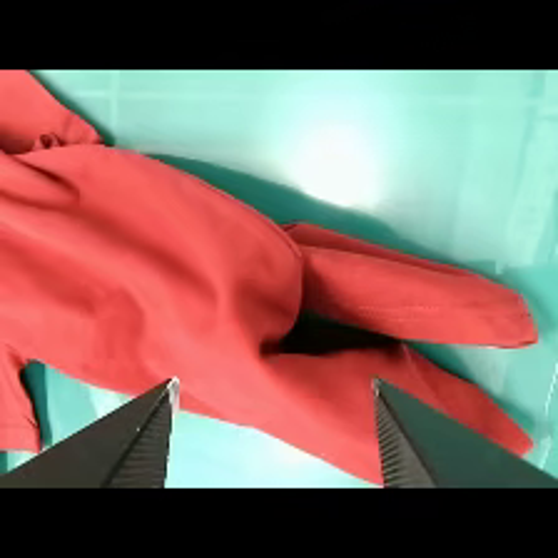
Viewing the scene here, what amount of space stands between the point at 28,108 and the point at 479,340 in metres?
0.313

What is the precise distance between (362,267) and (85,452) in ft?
0.664

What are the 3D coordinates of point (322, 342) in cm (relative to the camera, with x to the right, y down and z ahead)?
(4.5, 1.8, 31.8)

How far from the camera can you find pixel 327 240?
1.016 ft

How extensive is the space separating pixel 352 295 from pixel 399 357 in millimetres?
43

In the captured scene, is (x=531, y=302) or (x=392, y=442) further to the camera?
(x=531, y=302)

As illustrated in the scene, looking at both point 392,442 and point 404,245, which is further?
point 404,245

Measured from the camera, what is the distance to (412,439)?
0.428 ft

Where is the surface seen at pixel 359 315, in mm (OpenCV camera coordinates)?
(62, 3, 301)

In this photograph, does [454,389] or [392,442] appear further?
[454,389]

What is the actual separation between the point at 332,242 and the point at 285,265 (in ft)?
0.123

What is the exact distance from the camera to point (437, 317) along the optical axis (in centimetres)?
28.9

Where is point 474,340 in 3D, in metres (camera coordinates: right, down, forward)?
(0.117, 0.015, 0.288)

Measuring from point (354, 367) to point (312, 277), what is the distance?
5.1 centimetres

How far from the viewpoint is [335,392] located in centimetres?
27.3

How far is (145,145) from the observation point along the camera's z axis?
373mm

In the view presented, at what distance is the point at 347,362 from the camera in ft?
0.946

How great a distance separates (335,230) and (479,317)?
9.3cm

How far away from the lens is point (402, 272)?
28.8cm

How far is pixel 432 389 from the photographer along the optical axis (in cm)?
29.9

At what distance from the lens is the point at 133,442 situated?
5.11 inches
